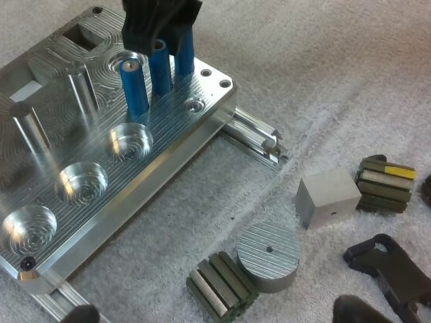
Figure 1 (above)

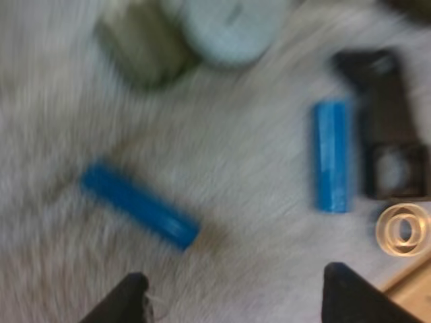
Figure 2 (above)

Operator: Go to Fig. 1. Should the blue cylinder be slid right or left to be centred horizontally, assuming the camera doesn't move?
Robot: Right
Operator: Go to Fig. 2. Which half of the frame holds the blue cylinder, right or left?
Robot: Right
